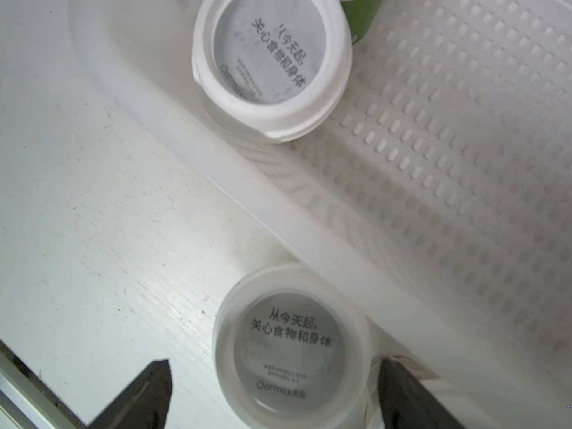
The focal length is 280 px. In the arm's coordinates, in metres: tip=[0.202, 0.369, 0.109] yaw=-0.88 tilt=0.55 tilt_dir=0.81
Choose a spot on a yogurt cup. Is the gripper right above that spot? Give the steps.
Yogurt cup: pixel (271, 33)
Going straight down, the gripper lands at: (275, 343)
Gap right in the picture: about -0.002 m
Gap up in the picture: about 0.131 m
Picture right, in the arm's axes = (cos(yaw), sin(yaw)) = (cos(-0.88), sin(-0.88)) = (0.637, -0.771)
Picture up, in the arm's axes = (-sin(yaw), cos(yaw)) = (0.771, 0.637)
Move = gap right * picture right + gap up * picture up = -0.002 * (0.637, -0.771) + 0.131 * (0.771, 0.637) = (0.100, 0.085) m
New position = tip + move = (0.202, 0.369) + (0.100, 0.085) = (0.302, 0.454) m
Length of the move = sqrt(0.100^2 + 0.085^2) = 0.131 m
Lined up (within 0.02 m)? 0.131 >= 0.02, so no
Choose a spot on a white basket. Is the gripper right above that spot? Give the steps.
White basket: pixel (469, 198)
Going straight down, the gripper lands at: (275, 343)
Gap right in the picture: about 0.128 m
Gap up in the picture: about 0.072 m
Picture right, in the arm's axes = (cos(yaw), sin(yaw)) = (cos(-0.88), sin(-0.88)) = (0.637, -0.771)
Picture up, in the arm's axes = (-sin(yaw), cos(yaw)) = (0.771, 0.637)
Move = gap right * picture right + gap up * picture up = 0.128 * (0.637, -0.771) + 0.072 * (0.771, 0.637) = (0.137, -0.053) m
New position = tip + move = (0.202, 0.369) + (0.137, -0.053) = (0.339, 0.316) m
Length of the move = sqrt(0.137^2 + (-0.053)^2) = 0.147 m
Lined up (within 0.02 m)? 0.147 >= 0.02, so no
